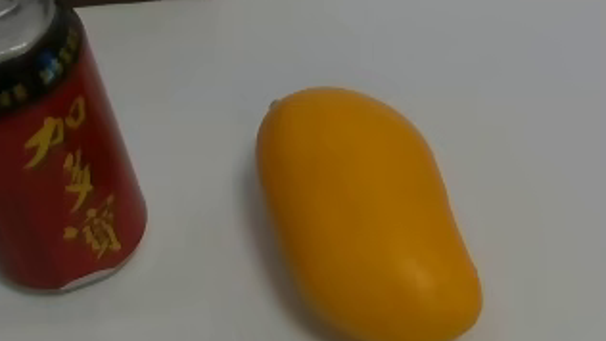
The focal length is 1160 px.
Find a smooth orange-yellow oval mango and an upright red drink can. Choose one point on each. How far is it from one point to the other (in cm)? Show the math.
Smooth orange-yellow oval mango: pixel (363, 219), depth ≈ 40.0 cm
Upright red drink can: pixel (20, 129), depth ≈ 38.2 cm
Offset in the image plane ≈ 11.5 cm
Depth offset = 40.0 − 38.2 = 1.8 cm
Straight-line distance = √(offset in the image plane² + depth offset²) = √(11.5² + 1.8²) = 11.6 cm
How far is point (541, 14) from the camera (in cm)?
54.5
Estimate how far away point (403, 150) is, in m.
0.422
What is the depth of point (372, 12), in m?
0.552
